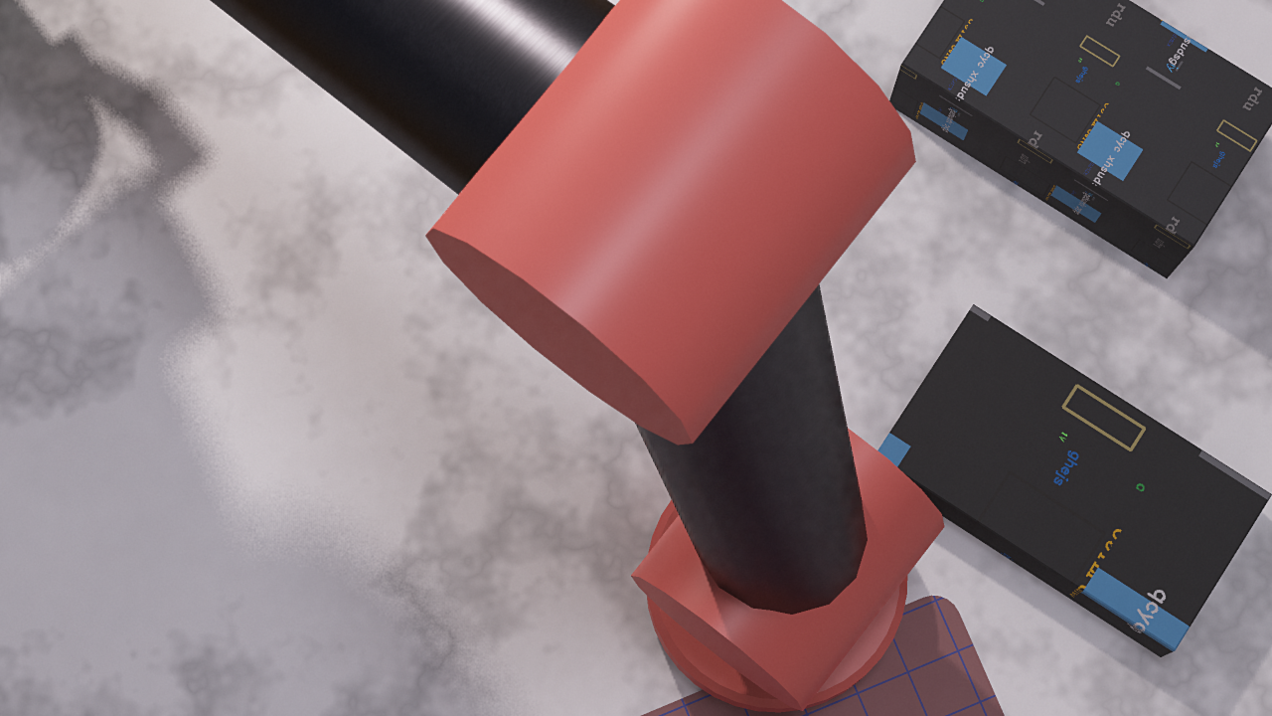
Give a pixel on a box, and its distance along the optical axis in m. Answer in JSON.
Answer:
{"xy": [1072, 481], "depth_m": 1.261}

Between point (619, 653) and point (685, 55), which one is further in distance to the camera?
point (619, 653)

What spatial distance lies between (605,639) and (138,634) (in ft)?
0.746

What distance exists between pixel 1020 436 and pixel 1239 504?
10.9 centimetres

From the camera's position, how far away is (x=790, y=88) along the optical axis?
0.704 metres

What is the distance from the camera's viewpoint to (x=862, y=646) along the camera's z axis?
124.7 centimetres

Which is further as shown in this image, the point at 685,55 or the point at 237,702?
the point at 237,702

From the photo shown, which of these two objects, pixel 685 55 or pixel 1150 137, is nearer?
pixel 685 55

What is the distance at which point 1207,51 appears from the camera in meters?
1.271

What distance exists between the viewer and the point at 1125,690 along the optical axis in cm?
127.8

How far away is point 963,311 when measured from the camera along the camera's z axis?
1316 mm

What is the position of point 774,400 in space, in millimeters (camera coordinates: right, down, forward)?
(44, 13, 831)

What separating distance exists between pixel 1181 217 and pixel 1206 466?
12.0 cm

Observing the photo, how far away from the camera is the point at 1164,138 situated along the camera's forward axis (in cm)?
126.2

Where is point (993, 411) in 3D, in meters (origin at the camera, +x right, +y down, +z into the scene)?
(0.172, 0.026, 1.268)

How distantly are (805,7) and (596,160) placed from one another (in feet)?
2.182

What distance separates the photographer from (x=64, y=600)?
128.7 centimetres

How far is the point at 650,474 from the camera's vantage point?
1299 mm
